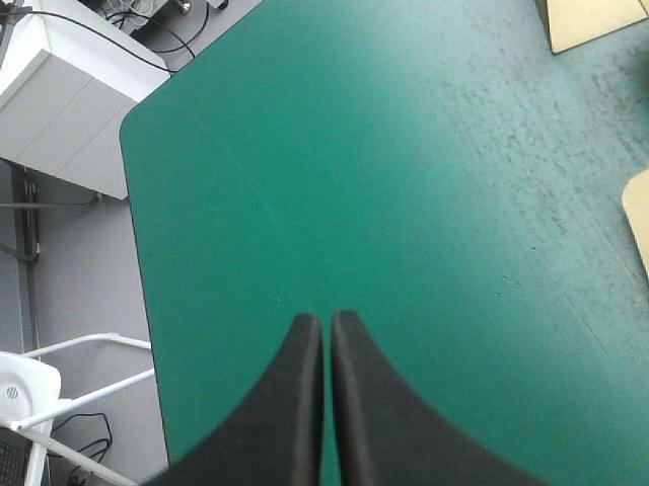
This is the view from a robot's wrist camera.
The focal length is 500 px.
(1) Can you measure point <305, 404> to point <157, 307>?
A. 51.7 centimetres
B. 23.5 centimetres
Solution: A
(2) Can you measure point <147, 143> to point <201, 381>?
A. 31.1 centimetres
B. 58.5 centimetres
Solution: A
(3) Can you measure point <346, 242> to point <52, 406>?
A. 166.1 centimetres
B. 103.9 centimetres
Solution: B
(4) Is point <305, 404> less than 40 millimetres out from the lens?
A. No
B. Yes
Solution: A
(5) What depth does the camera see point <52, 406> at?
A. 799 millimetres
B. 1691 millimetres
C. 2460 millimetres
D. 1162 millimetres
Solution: D
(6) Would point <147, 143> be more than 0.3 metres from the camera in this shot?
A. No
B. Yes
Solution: B
